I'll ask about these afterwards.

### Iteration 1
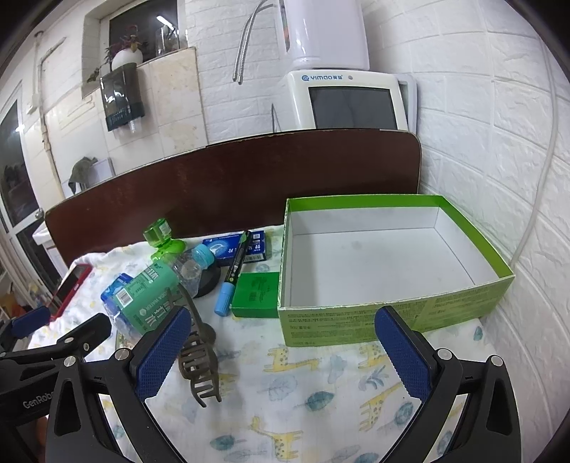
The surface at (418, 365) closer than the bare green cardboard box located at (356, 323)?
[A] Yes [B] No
A

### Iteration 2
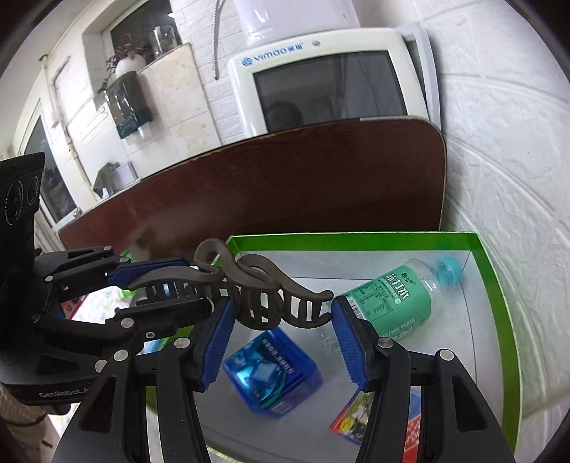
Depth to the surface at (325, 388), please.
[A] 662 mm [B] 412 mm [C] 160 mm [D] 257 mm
C

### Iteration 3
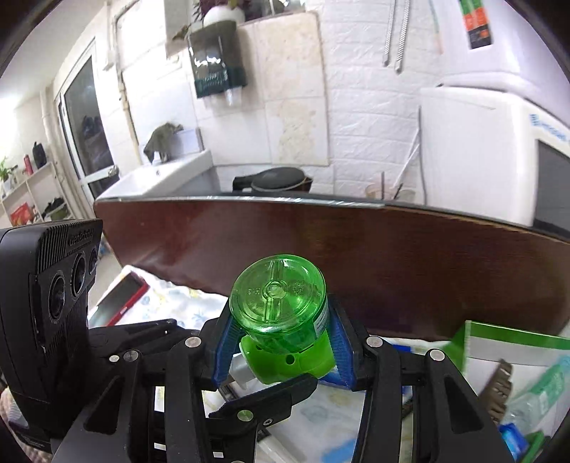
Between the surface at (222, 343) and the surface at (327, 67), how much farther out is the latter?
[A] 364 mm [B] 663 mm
A
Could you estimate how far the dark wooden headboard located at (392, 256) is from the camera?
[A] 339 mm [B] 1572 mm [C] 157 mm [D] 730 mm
C
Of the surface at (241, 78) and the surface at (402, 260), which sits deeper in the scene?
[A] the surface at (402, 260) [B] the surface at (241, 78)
B
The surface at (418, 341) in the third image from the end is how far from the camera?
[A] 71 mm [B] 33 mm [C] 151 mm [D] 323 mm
A
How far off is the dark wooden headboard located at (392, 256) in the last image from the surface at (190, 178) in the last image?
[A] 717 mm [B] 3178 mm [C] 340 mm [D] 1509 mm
A
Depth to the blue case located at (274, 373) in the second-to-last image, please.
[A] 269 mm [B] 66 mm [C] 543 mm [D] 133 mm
D
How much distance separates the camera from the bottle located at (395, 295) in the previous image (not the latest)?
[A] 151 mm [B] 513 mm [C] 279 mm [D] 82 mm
A
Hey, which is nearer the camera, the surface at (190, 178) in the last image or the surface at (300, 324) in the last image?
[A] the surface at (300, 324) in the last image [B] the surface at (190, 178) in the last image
A
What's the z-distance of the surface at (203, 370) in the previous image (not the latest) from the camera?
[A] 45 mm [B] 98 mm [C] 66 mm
C
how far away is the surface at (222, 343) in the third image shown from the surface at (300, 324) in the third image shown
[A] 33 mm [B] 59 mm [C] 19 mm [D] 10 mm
A
